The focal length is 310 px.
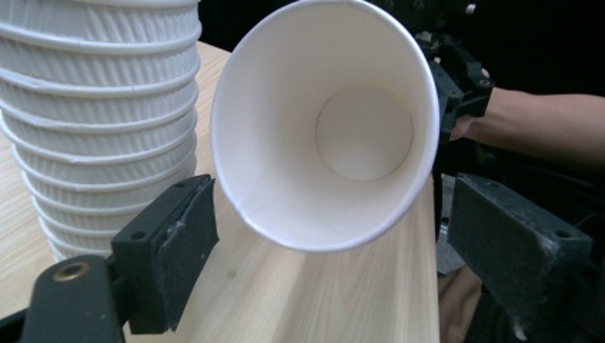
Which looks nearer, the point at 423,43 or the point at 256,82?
the point at 256,82

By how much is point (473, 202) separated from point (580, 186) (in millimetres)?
413

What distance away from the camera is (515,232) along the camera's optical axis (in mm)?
66

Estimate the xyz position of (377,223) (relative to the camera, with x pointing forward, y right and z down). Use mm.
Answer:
(96, 24, 16)

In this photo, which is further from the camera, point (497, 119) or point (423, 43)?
point (497, 119)

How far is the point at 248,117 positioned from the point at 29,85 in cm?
7.2

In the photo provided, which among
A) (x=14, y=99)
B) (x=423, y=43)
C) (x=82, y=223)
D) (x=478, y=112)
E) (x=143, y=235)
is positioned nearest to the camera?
(x=143, y=235)

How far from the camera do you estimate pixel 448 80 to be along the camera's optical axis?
0.18 meters

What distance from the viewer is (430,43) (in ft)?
0.67

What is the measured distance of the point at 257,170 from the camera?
125 mm

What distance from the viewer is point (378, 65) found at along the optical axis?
0.12m

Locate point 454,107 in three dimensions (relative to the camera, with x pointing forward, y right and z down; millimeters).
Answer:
(164, 82, -34)

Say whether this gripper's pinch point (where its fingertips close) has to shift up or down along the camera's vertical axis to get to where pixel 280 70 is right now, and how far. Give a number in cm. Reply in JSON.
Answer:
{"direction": "up", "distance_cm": 4.6}

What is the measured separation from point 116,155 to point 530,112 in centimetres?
35.9

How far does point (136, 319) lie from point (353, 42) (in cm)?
10.5

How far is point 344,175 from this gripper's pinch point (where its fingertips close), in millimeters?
58

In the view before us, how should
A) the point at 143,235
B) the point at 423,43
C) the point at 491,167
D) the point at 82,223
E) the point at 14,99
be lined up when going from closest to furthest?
the point at 143,235, the point at 14,99, the point at 82,223, the point at 423,43, the point at 491,167

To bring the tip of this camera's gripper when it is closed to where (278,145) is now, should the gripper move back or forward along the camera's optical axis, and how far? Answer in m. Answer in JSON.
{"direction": "forward", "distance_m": 0.026}

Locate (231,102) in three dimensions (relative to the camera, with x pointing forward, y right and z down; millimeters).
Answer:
(113, -25, -25)

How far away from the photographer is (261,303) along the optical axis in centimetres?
20.3

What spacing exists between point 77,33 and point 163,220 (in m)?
0.07

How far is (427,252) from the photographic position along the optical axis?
28.3 centimetres

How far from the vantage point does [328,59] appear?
0.410 feet

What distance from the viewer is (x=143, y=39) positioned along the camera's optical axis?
0.10 m

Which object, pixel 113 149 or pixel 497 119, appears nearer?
pixel 113 149

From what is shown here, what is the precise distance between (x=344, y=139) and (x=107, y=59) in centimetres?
11.1

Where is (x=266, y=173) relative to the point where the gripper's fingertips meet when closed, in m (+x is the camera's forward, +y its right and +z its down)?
(0.015, -0.025, -0.006)
